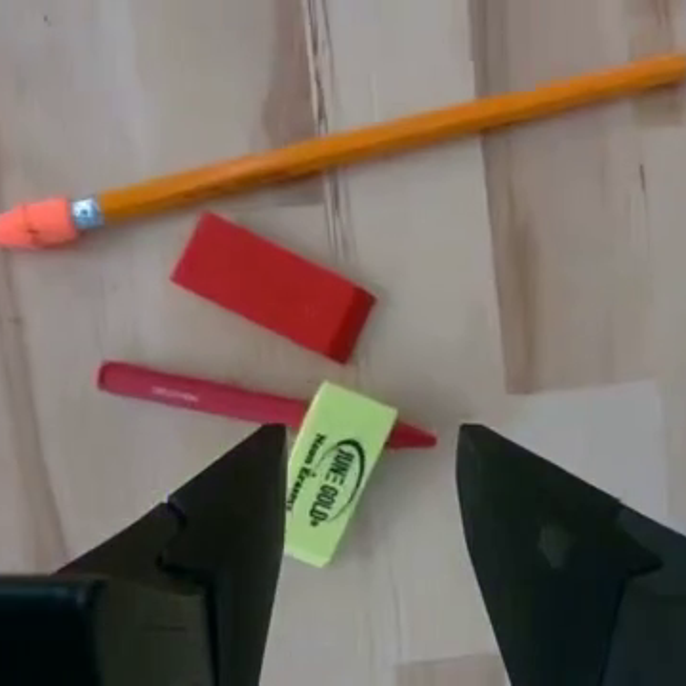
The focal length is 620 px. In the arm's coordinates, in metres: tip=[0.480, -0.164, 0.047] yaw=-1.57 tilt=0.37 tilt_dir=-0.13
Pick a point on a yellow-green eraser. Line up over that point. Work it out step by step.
Yellow-green eraser: at (336, 500)
Spot straight below the gripper: (360, 429)
Offset right in the image ≈ -0.005 m
Offset up in the image ≈ -0.018 m
Image right, in the arm's axes = (cos(yaw), sin(yaw)) = (cos(-1.57), sin(-1.57)) = (0.001, -1.000)
Image up, in the arm's axes = (-sin(yaw), cos(yaw)) = (1.000, 0.001)
Move = offset right · image right + offset up · image up = -0.005 · (0.001, -1.000) + (-0.018) · (1.000, 0.001) = (-0.018, 0.005) m
New position = tip + move = (0.480, -0.164) + (-0.018, 0.005) = (0.462, -0.159) m
Distance to move = √((-0.018)² + 0.005²) = 0.019 m
Lined up to begin with (within 0.02 m)? 0.019 < 0.02, so yes
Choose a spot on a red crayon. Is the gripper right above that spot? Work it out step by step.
Red crayon: at (189, 395)
Spot straight below the gripper: (360, 429)
Offset right in the image ≈ -0.043 m
Offset up in the image ≈ 0.008 m
Image right, in the arm's axes = (cos(yaw), sin(yaw)) = (cos(-1.57), sin(-1.57)) = (0.001, -1.000)
Image up, in the arm's axes = (-sin(yaw), cos(yaw)) = (1.000, 0.001)
Move = offset right · image right + offset up · image up = -0.043 · (0.001, -1.000) + 0.008 · (1.000, 0.001) = (0.008, 0.043) m
New position = tip + move = (0.480, -0.164) + (0.008, 0.043) = (0.488, -0.121) m
Distance to move = √(0.008² + 0.043²) = 0.044 m
Lined up (within 0.02 m)? 0.044 ≥ 0.02, so no
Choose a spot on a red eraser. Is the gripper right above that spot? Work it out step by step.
Red eraser: at (271, 286)
Spot straight below the gripper: (360, 429)
Offset right in the image ≈ -0.021 m
Offset up in the image ≈ 0.035 m
Image right, in the arm's axes = (cos(yaw), sin(yaw)) = (cos(-1.57), sin(-1.57)) = (0.001, -1.000)
Image up, in the arm's axes = (-sin(yaw), cos(yaw)) = (1.000, 0.001)
Move = offset right · image right + offset up · image up = -0.021 · (0.001, -1.000) + 0.035 · (1.000, 0.001) = (0.035, 0.021) m
New position = tip + move = (0.480, -0.164) + (0.035, 0.021) = (0.515, -0.143) m
Distance to move = √(0.035² + 0.021²) = 0.041 m
Lined up (within 0.02 m)? 0.041 ≥ 0.02, so no
